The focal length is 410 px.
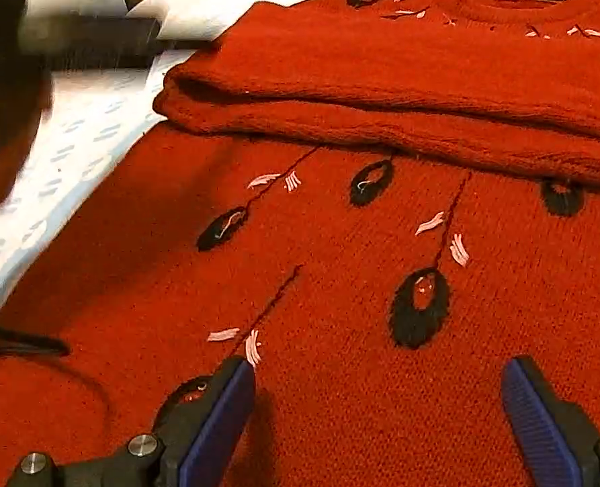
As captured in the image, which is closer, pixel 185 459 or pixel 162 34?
pixel 185 459

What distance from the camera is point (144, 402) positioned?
133 millimetres

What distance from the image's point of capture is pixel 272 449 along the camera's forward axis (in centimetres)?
10.9

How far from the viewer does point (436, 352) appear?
0.113m

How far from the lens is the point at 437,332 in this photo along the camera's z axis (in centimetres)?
11.7

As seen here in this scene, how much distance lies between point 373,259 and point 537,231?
6.0 centimetres

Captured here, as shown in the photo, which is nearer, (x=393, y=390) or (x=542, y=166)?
(x=393, y=390)

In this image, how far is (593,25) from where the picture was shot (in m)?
0.214

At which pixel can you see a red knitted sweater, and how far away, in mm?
(439, 300), 125 mm

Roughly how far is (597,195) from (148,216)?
0.697 feet

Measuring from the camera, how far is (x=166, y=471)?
0.222 feet

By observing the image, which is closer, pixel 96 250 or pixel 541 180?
pixel 541 180

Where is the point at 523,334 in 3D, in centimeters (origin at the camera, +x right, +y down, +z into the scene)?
(6.5, 2.7, 10.7)

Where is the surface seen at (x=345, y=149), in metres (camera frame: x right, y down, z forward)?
(0.021, -0.046, 0.196)

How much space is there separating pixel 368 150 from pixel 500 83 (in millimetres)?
77

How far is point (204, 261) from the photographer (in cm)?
17.2

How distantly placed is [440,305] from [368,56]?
17.7cm

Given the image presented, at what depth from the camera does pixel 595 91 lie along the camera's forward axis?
15.6cm
